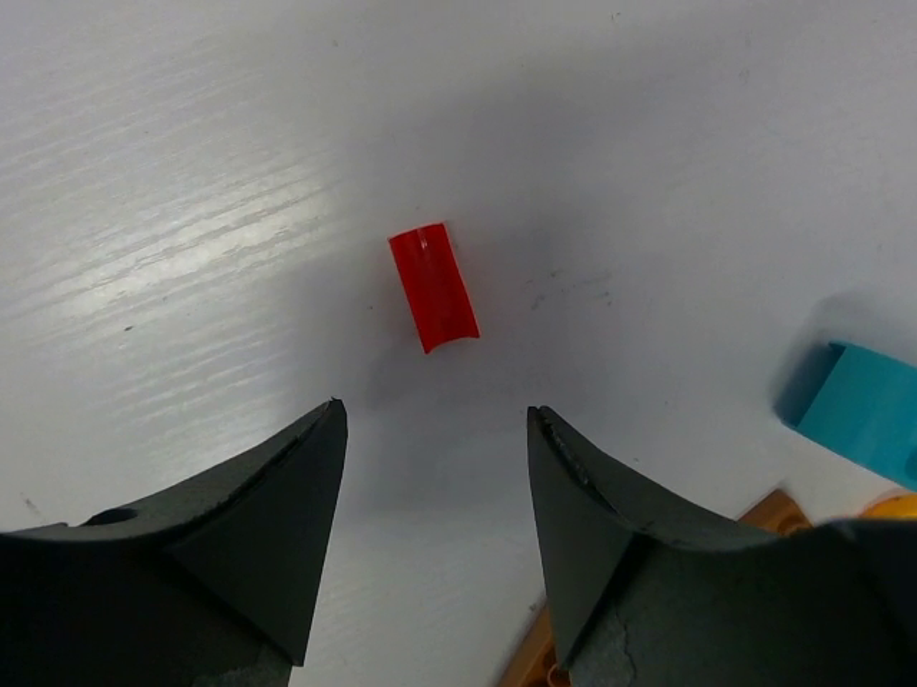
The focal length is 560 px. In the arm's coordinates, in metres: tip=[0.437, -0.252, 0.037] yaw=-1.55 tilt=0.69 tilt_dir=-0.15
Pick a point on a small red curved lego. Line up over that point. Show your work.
Small red curved lego: at (424, 261)
Spot straight below the gripper: (426, 388)
Error right in the picture ≈ -0.001 m
Error up in the picture ≈ 0.039 m
Picture right, in the arm's axes = (cos(yaw), sin(yaw)) = (cos(-1.55), sin(-1.55)) = (0.021, -1.000)
Picture up, in the arm's axes = (-sin(yaw), cos(yaw)) = (1.000, 0.021)
Move = error right × picture right + error up × picture up = -0.001 × (0.021, -1.000) + 0.039 × (1.000, 0.021) = (0.039, 0.002) m
Goal = tip + move = (0.437, -0.252) + (0.039, 0.002) = (0.476, -0.250) m
Length of the move = √(0.039² + 0.002²) = 0.039 m
Lined up before moving (within 0.02 m)? 0.039 ≥ 0.02, so no
